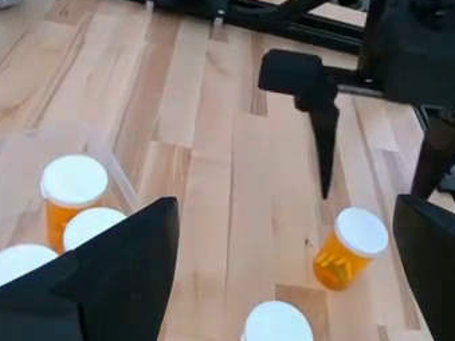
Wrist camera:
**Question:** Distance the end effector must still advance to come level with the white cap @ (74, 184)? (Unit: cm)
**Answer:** About 18 cm.

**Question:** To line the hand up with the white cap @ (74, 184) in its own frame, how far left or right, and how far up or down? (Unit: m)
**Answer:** 0.14 m to the left / 0.08 m down.

